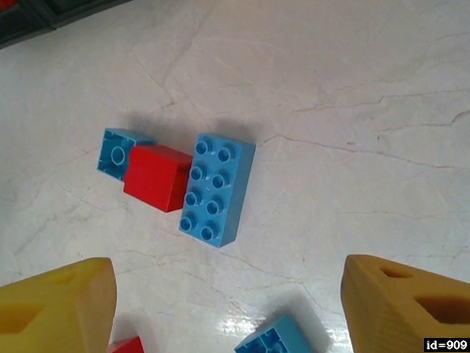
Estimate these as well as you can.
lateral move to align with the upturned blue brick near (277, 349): 29 mm right
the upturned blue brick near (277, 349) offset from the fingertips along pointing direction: 70 mm
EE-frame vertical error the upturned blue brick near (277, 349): 130 mm down
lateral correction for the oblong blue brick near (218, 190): 4 mm left
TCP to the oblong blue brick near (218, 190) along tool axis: 123 mm
